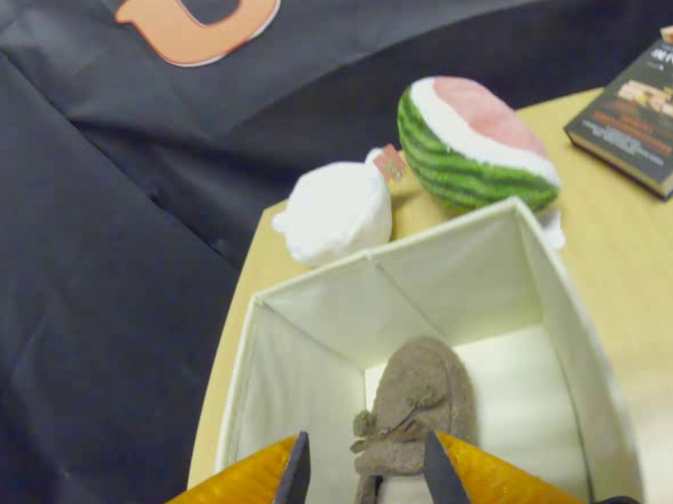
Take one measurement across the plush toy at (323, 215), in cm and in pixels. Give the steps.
Real size ≈ 14.5 cm
Endpoints: (279, 231), (389, 192)
Apparent size = √((389 - 279)² + (231 - 192)²) = 117 px
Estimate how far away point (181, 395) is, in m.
0.783
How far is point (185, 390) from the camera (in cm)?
79.4
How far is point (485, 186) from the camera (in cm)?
32.7
